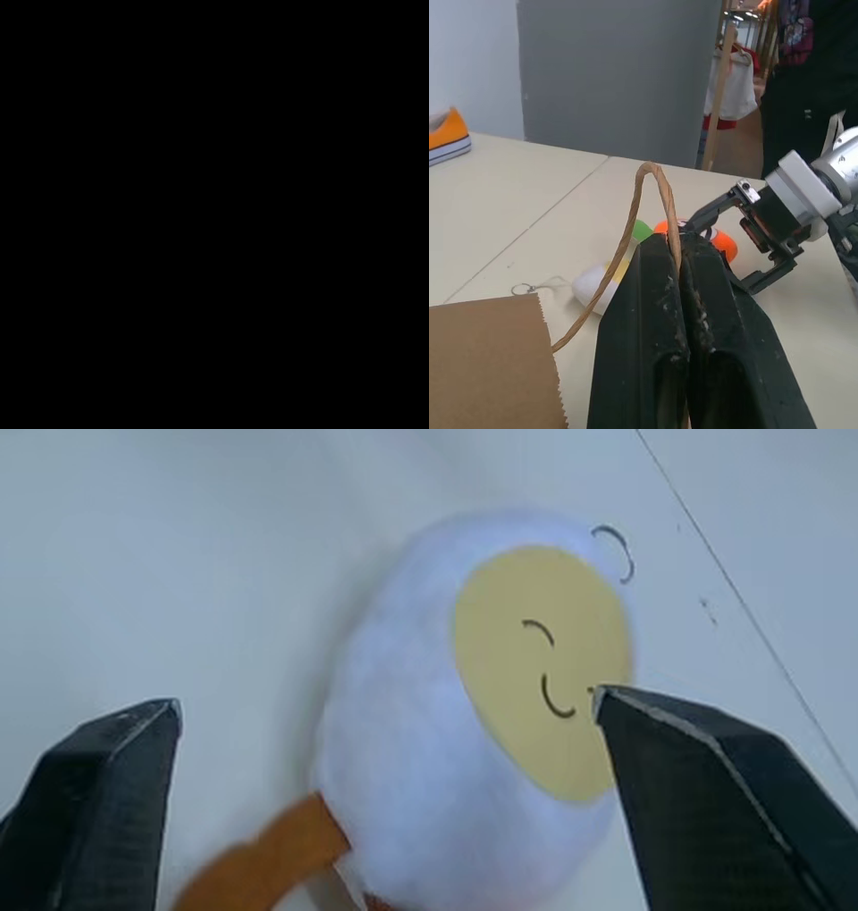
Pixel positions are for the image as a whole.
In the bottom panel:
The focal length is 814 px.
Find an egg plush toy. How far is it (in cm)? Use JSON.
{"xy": [479, 740], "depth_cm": 13.6}
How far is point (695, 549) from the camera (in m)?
0.272
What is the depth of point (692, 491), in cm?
28.5
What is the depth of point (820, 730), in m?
0.268
